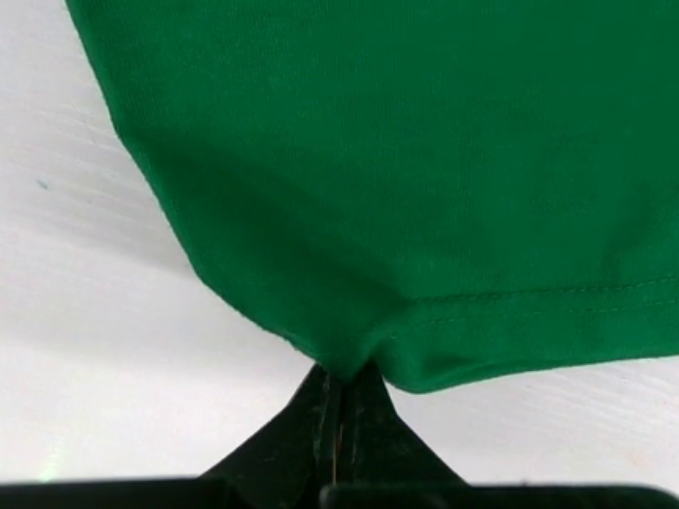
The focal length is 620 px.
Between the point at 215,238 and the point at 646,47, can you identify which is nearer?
the point at 646,47

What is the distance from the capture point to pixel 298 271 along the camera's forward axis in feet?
0.490

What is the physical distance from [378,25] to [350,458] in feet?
0.254

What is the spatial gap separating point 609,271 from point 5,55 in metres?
0.136

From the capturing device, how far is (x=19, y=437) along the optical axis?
0.208 metres

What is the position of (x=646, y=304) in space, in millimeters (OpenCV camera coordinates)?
(75, 12, 144)

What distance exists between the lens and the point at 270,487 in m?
0.073

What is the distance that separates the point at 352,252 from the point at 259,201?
0.024 meters

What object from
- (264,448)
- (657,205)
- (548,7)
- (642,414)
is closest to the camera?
(264,448)

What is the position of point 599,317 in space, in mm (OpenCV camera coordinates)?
(64, 15, 147)

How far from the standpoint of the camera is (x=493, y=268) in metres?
0.145

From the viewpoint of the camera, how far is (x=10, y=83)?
0.127 m

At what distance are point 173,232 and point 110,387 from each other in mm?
67

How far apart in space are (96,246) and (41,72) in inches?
1.67

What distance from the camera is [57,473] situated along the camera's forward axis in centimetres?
22.0

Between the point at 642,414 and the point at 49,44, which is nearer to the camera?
the point at 49,44

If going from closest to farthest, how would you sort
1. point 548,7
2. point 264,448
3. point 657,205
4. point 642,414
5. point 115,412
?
1. point 264,448
2. point 548,7
3. point 657,205
4. point 642,414
5. point 115,412

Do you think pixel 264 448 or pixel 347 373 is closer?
pixel 264 448

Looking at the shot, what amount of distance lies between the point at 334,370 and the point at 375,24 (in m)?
0.071

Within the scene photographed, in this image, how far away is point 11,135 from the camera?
135 mm

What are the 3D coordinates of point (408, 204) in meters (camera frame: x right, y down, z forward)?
(0.015, -0.011, 0.137)

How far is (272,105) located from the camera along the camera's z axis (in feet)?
0.414

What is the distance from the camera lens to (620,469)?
0.183 meters
